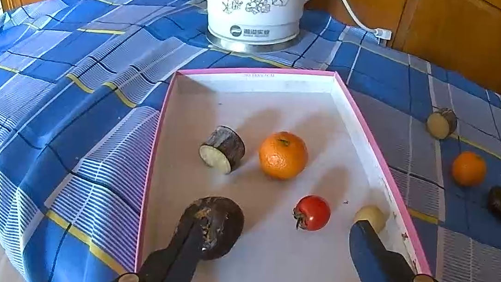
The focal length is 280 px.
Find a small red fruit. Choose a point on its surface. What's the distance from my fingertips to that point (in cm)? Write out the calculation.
Where the fingertips would meet: pixel (274, 222), depth: about 13.1 cm
Small red fruit: pixel (312, 213), depth: about 19.6 cm
Ahead = object depth - fingertip depth = 19.6 - 13.1 = 6.5 cm
Right of the fingertips: about 2.6 cm
Down from the fingertips: about 1.1 cm
Distance = sqrt(ahead^2 + right^2 + down^2) = sqrt(6.5^2 + 2.6^2 + 1.1^2) = 7.1 cm
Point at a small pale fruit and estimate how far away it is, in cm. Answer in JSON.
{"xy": [381, 217], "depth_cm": 20.2}
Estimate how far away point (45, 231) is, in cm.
17.6
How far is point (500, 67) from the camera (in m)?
0.438
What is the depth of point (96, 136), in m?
0.254
